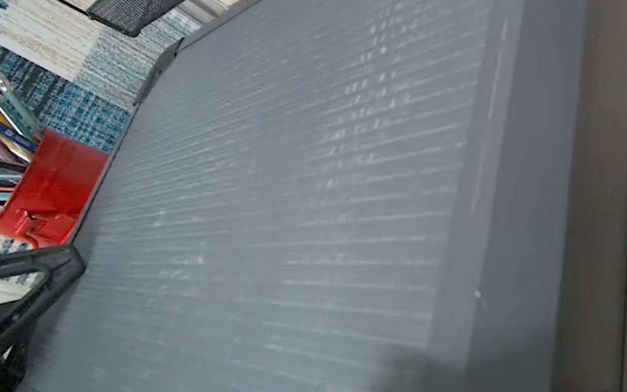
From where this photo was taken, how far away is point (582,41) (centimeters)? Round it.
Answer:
About 10 cm.
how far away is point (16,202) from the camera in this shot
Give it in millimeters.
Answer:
Estimated at 496 mm.
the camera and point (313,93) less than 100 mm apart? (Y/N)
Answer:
N
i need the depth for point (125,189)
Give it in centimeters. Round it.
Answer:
I'd estimate 33 cm.
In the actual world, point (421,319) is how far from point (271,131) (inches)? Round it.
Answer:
5 in
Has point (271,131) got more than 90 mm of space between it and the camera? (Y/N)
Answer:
Y
